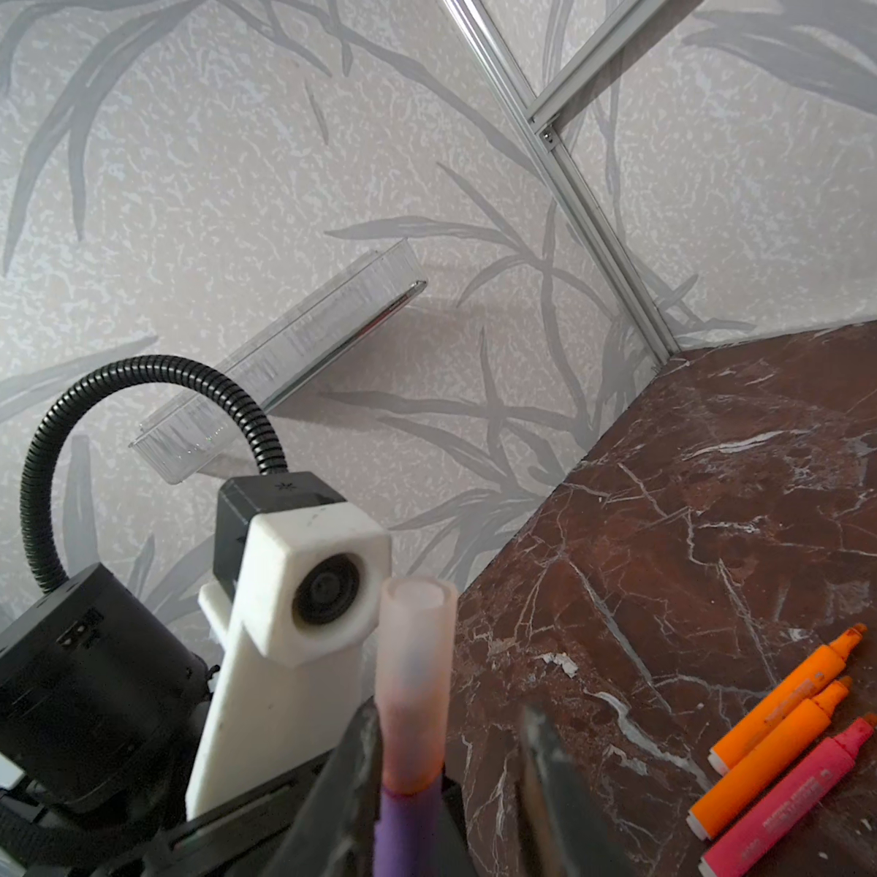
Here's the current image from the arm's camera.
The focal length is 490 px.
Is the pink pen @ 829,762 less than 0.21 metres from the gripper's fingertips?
no
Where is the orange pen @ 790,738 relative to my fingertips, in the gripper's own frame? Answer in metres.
right by 0.201 metres / down by 0.180 metres / forward by 0.116 metres
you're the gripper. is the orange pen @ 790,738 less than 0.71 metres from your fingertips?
yes
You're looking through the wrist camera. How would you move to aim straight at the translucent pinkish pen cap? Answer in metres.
left by 0.008 metres / up by 0.004 metres
